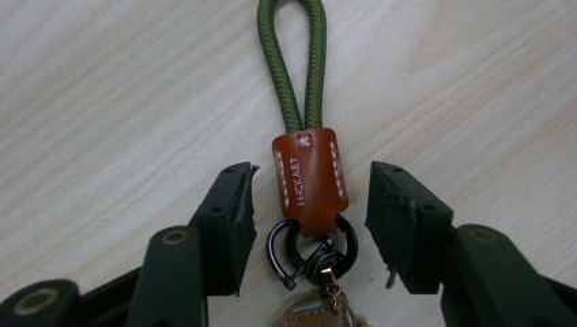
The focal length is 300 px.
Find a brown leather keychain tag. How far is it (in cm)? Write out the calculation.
Position in the image: (305, 149)
Endpoints: (302, 131), (319, 233)
Size in the image = √((319 − 302)² + (233 − 131)²) = 103 px
Real size ≈ 3.7 cm
Depth = focal length × real size / size in the image = 300 × 3.7 / 103 = 10.8 cm
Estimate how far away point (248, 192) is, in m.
0.087
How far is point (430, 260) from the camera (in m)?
0.069
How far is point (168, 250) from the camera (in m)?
0.061
